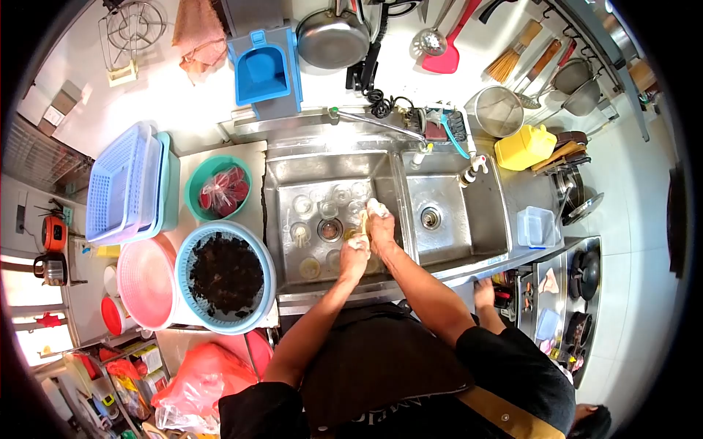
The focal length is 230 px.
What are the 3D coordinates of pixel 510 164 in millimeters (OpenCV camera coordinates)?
(739, -250, 759)

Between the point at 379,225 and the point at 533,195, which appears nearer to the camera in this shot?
the point at 379,225

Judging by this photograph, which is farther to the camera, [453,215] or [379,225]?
[453,215]

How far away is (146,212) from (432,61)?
857 mm

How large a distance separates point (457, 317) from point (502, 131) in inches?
23.78

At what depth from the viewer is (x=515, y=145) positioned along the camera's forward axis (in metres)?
0.671

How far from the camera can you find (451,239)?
1.067m

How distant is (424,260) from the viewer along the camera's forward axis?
1010 millimetres

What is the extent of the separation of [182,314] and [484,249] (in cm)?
128.5

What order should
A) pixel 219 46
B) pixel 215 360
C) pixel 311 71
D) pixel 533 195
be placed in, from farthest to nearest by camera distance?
pixel 533 195 → pixel 215 360 → pixel 311 71 → pixel 219 46

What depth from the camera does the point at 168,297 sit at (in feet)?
1.961

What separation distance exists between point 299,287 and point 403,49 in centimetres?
92.8

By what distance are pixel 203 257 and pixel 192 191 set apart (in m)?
0.210

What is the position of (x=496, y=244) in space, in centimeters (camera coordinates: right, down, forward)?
(71.4, 10.7, 86.0)

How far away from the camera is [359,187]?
1.017 metres

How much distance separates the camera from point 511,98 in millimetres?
497

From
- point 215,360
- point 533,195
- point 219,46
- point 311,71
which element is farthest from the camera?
point 533,195

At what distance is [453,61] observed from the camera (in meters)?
0.406

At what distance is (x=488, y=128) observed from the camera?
582mm

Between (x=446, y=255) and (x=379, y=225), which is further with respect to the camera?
(x=446, y=255)

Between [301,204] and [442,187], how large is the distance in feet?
2.405

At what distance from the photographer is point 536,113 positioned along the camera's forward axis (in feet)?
2.037

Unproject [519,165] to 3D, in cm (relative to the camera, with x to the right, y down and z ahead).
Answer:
(78.6, -25.1, 74.8)
